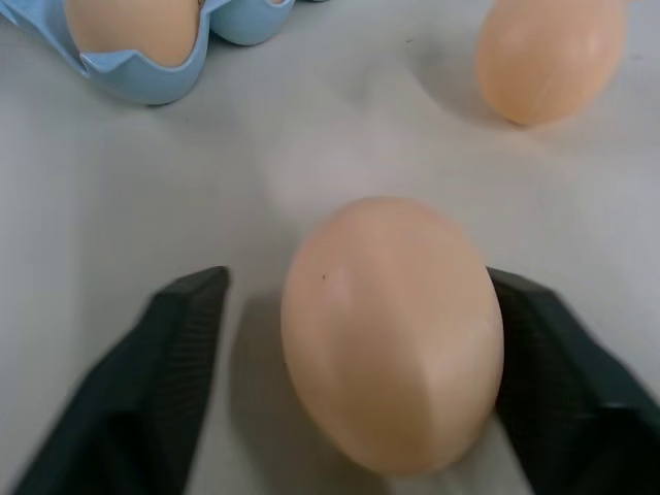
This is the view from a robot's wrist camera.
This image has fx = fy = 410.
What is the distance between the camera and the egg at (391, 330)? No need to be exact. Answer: Roughly 0.07 metres.
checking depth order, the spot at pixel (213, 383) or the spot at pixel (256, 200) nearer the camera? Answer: The spot at pixel (213, 383).
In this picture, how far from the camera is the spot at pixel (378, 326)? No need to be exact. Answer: Roughly 0.07 metres.
